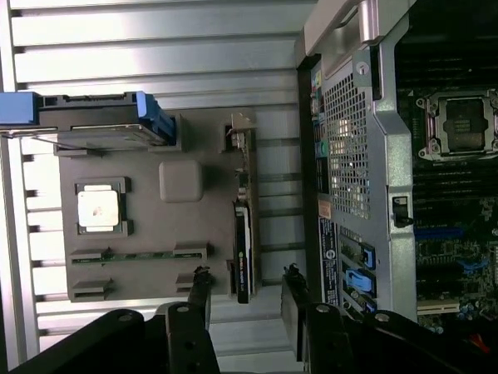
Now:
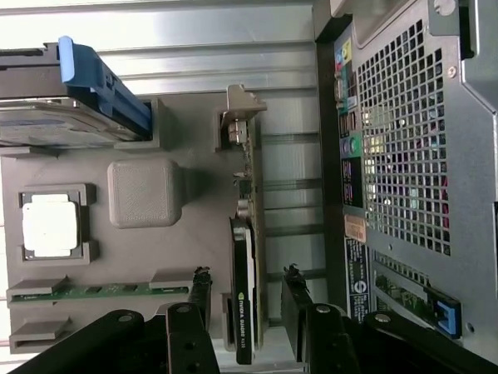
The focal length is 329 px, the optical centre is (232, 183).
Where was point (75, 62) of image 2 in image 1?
[146, 105]
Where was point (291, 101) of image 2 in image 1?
[279, 113]
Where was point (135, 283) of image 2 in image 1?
[161, 252]
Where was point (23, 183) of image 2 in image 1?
[76, 177]
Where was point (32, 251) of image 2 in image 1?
[85, 227]
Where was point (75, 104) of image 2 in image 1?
[140, 127]
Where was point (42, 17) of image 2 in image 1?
[89, 49]
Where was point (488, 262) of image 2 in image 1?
[384, 221]
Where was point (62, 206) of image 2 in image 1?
[108, 193]
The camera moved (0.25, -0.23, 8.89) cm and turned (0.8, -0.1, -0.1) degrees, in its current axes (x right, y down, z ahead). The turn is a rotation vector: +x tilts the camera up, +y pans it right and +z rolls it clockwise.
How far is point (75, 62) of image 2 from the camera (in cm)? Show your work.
Match in image 1: (146, 105)
Lens distortion: small
With the camera's turn undone = (146, 105) rotated by (-0.8, 0.1, 0.1) degrees = (147, 110)
Parallax in x = 147 - 75 = 72 px
Pixels from centre = 147 - 232 = -85 px
Depth = (focal length * move right - pixels from centre * move ahead) / parallax = (329 * 0.25 - (-85) * 8.89) / 72 = (82.25 - (-755.65)) / 72 = 837.9 / 72 = 11.6 cm
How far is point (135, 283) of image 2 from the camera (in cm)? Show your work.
Match in image 1: (161, 252)
Lens distortion: small
With the camera's turn undone = (161, 252) rotated by (-0.8, 0.1, 0.1) degrees = (161, 257)
Parallax in x = 161 - 135 = 26 px
Pixels from centre = 161 - 232 = -71 px
Depth = (focal length * move right - pixels from centre * move ahead) / parallax = (329 * 0.25 - (-71) * 8.89) / 26 = (82.25 - (-631.19)) / 26 = 713.44 / 26 = 27.4 cm
